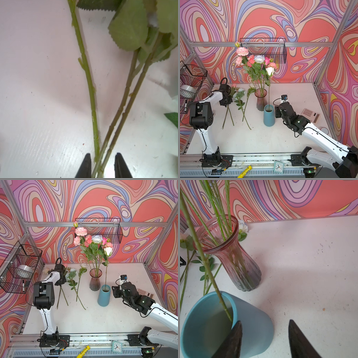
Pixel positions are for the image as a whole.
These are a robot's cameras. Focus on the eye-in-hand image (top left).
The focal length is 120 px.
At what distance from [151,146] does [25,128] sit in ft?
0.46

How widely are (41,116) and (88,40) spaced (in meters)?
0.09

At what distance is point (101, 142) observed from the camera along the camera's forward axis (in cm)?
12.6

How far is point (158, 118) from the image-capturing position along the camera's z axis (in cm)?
11.5

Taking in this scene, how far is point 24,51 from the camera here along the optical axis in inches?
5.37

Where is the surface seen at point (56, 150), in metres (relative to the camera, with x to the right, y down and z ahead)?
(-0.036, 0.065, 0.136)

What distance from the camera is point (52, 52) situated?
13.1 centimetres

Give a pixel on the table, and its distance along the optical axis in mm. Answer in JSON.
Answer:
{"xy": [4, 82], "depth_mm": 142}

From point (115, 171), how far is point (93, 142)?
1.73 inches

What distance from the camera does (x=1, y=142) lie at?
147 millimetres

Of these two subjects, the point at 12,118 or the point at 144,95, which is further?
the point at 12,118

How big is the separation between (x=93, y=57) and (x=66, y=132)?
81mm

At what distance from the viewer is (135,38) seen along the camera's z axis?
8.5 cm

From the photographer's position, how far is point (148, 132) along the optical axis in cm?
11.7

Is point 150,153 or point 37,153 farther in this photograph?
point 37,153

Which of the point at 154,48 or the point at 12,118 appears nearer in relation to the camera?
the point at 154,48

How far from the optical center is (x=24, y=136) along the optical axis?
0.14 metres

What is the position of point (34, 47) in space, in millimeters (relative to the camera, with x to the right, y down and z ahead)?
(-56, -41, 134)
